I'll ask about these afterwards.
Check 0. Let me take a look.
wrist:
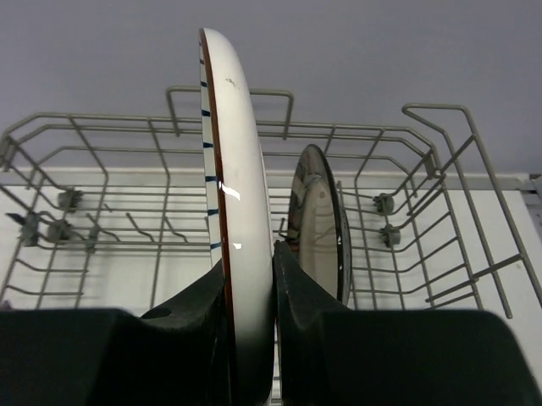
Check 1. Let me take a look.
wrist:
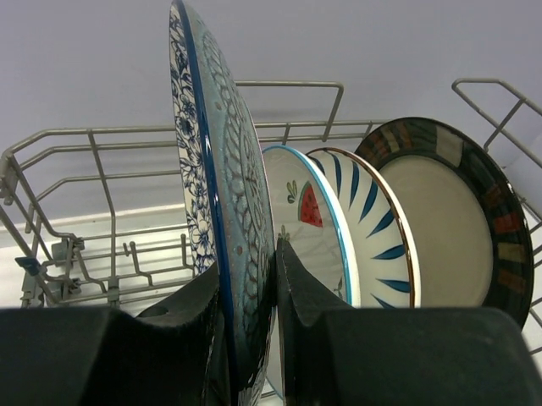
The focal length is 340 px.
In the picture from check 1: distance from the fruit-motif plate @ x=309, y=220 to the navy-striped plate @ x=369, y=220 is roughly 4 cm
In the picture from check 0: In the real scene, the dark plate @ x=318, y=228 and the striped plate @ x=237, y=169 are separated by 26 cm, point to point.
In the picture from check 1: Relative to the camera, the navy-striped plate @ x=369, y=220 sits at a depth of 24 cm.
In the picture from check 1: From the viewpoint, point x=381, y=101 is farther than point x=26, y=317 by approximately 37 cm.
